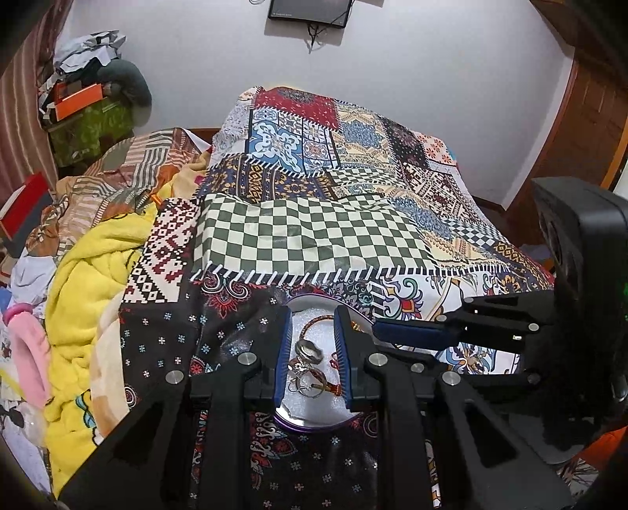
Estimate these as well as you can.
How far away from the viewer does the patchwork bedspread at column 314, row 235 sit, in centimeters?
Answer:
25.1 cm.
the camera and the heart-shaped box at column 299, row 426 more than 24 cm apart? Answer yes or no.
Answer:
No
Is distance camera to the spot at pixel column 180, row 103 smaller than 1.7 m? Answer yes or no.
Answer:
Yes
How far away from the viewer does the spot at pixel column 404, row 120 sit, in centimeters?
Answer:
The spot at pixel column 404, row 120 sits about 128.8 cm away.
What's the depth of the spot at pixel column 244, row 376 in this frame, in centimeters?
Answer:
Looks like 7.0 cm.
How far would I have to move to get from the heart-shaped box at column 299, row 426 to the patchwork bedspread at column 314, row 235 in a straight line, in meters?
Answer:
I'd say 0.182 m.
